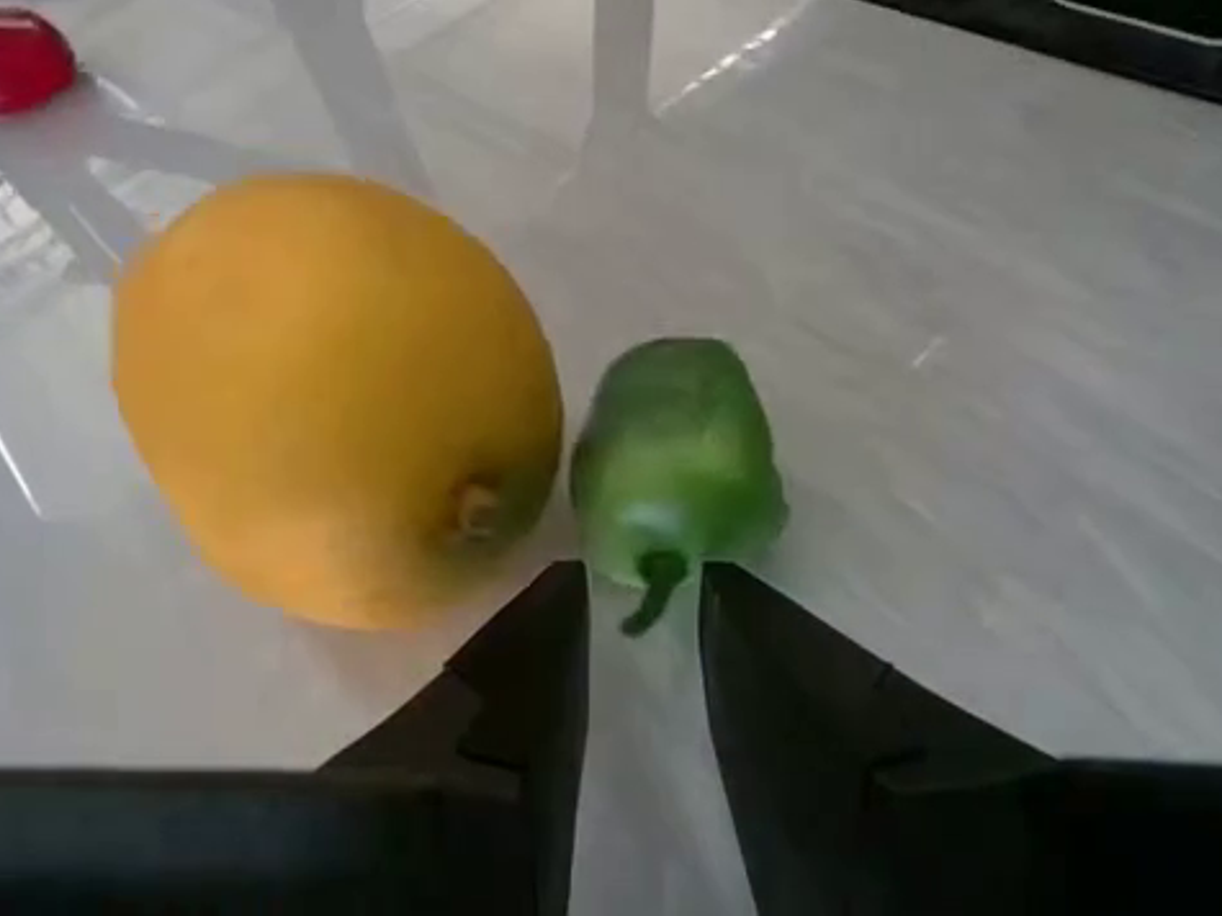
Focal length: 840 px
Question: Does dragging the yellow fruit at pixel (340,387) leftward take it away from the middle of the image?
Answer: Yes.

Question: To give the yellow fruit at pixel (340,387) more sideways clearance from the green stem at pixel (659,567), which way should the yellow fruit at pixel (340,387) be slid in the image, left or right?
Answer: Left.

